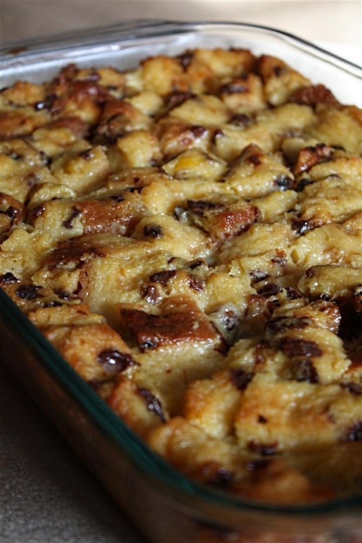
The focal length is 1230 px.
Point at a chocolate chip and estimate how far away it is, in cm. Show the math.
Pixel: (299, 348)
Edges: (279, 344), (322, 351)
Size in pixels = sqrt((322 - 279)^2 + (351 - 344)^2) = 44 px
Actual size ≈ 1.4 cm
Depth = focal length * actual size / size in pixels = 1230 * 1.4 / 44 = 39.1 cm
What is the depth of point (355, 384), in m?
0.40
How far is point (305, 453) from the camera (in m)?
0.38
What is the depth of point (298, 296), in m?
0.44
